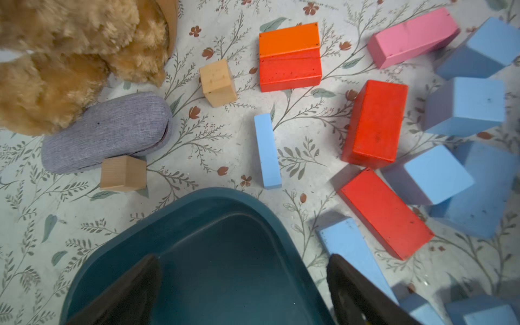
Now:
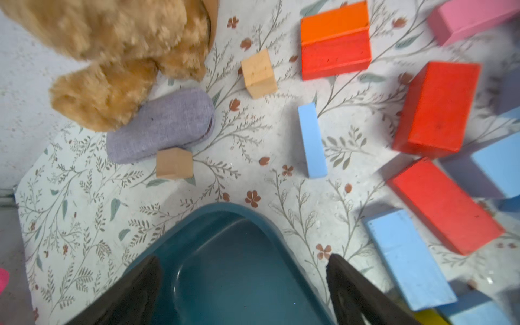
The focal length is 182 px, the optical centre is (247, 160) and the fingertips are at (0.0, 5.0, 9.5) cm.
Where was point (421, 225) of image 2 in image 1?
[368, 232]
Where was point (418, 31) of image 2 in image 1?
[361, 54]
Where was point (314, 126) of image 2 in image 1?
[269, 136]
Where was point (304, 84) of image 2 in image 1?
[262, 95]
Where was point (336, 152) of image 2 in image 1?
[292, 162]
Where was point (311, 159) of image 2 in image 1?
[265, 169]
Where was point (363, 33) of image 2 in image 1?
[314, 51]
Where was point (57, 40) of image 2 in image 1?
out of view
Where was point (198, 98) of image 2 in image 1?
[153, 102]
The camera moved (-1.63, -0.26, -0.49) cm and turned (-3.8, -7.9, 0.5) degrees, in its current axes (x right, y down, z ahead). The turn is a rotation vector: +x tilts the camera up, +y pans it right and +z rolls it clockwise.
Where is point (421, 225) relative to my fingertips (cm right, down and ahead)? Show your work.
Same point in image 1: (368, 232)
Lens distortion: small
Without the rotation = (368, 232) rotated by (3.8, 7.9, -0.5) degrees = (405, 224)
Parallax in x = 405 − 421 = -16 px
Pixels from centre = 405 − 247 = 158 px
Depth = (focal length × move right − pixels from centre × move ahead) / parallax = (182 × (-1.63) − 158 × (-0.49)) / (-16) = (-296.66 − (-77.42)) / (-16) = -219.24 / (-16) = 13.7 cm
Right of the camera ≈ 13.2 cm
Down from the camera ≈ 4.6 cm
From the fingertips = (right, down, depth) − fingertips = (13.2, 4.6, 13.7) − (0.0, 5.0, 9.5) = (13.2, -0.4, 4.2) cm
Between the fingers? no
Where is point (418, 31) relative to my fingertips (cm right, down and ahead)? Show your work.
Same point in image 1: (361, 54)
Lens distortion: small, but non-square pixels can throw off triangulation
Estimated depth ≈ 15.2 cm
Right of the camera ≈ 14.4 cm
Down from the camera ≈ -10.1 cm
From the fingertips = (right, down, depth) − fingertips = (14.4, -10.1, 15.2) − (0.0, 5.0, 9.5) = (14.4, -15.1, 5.7) cm
Between the fingers? no
